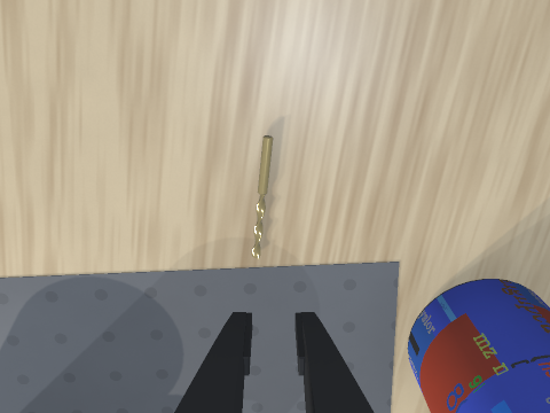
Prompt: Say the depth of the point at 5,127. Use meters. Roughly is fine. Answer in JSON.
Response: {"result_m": 0.22}

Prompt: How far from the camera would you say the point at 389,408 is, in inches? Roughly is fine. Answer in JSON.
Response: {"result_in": 11}

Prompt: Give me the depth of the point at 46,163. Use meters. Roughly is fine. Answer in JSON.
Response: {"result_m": 0.23}

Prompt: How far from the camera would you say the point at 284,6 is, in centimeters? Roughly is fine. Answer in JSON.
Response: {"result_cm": 21}

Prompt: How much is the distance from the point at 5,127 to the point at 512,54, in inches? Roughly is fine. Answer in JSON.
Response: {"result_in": 9}

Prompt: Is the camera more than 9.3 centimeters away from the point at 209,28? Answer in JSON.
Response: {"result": true}

